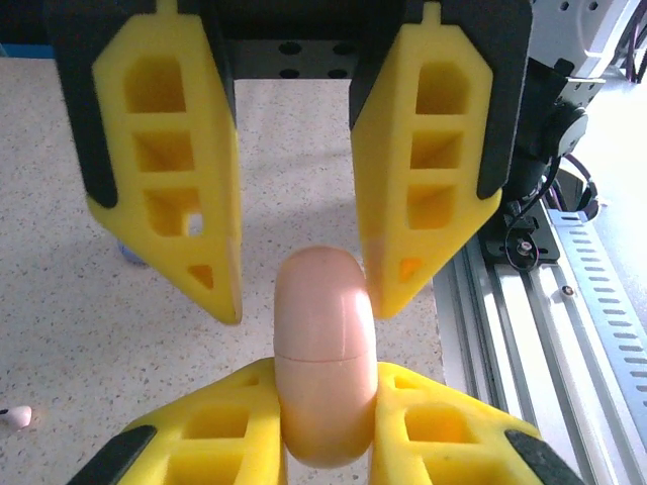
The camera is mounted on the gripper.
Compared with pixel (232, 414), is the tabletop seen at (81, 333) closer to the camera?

no

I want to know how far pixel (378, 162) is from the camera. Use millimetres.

88mm or so.

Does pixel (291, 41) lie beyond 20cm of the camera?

no

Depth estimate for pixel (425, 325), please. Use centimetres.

About 32.6cm.

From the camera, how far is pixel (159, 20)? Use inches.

Its depth is about 2.6in.

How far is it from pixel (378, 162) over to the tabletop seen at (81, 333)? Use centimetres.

About 32.9cm, straight-line.

